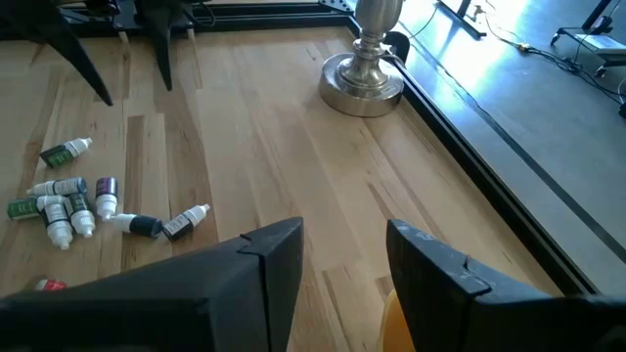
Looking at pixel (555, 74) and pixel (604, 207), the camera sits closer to pixel (604, 207).
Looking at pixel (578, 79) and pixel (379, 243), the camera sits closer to pixel (379, 243).
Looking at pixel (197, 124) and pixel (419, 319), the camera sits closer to pixel (419, 319).
